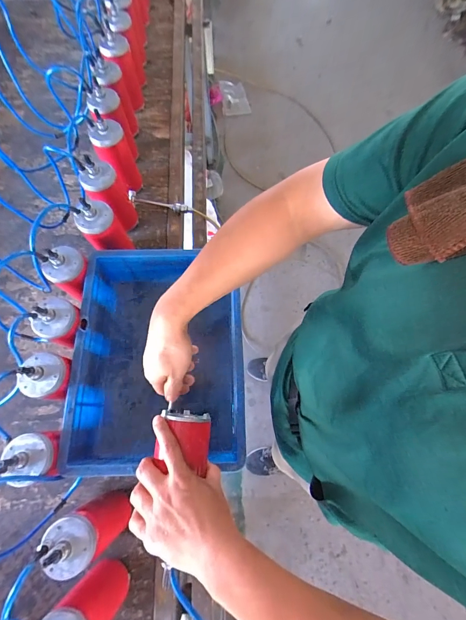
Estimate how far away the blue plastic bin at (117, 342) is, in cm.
59.8
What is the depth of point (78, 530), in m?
0.453
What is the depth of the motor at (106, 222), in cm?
65.7
